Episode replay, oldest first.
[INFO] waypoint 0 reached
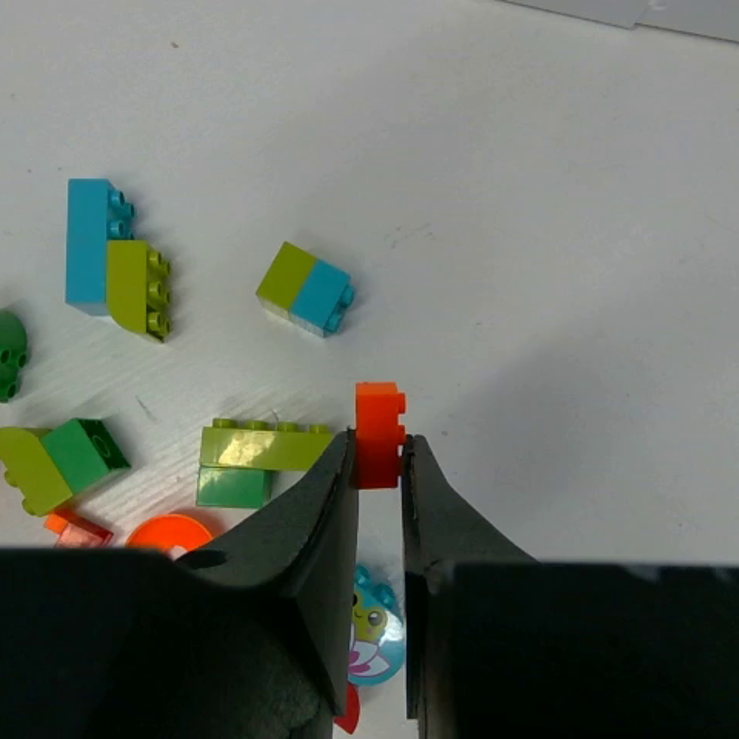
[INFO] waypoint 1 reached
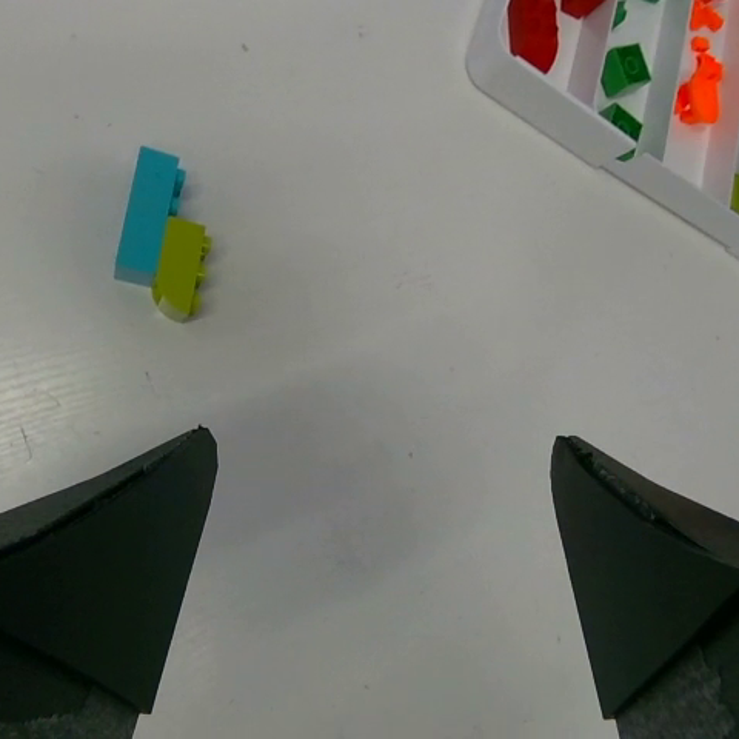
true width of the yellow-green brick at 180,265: 0.02 metres
